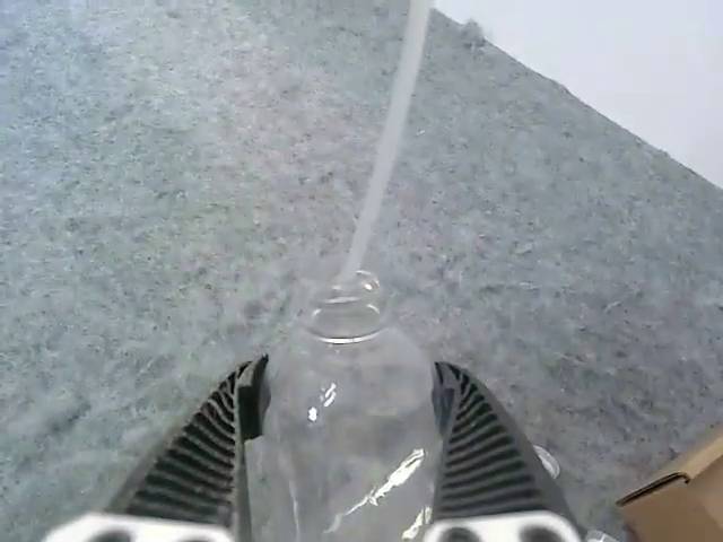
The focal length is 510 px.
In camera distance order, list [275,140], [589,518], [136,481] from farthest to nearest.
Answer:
[275,140] > [589,518] > [136,481]

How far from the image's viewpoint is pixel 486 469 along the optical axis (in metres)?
0.091

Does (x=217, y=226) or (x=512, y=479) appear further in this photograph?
(x=217, y=226)

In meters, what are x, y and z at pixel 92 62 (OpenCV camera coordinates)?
(-0.200, -0.150, 0.365)

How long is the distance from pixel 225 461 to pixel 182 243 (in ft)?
0.706

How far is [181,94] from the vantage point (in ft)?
1.180

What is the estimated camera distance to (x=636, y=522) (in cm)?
23.7

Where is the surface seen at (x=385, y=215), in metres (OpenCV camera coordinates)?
(0.009, -0.037, 0.333)

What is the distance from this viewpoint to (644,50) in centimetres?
43.7

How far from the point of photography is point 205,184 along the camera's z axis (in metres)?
0.312

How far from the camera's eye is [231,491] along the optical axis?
0.280 feet

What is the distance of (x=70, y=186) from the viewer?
0.982 feet

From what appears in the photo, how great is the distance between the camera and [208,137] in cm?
33.8

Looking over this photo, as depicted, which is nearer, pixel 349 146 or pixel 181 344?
pixel 181 344

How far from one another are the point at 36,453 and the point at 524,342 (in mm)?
249

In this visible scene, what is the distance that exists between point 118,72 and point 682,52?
1.448 feet

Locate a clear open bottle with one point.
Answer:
(351, 453)

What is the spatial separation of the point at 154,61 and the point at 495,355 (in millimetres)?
318
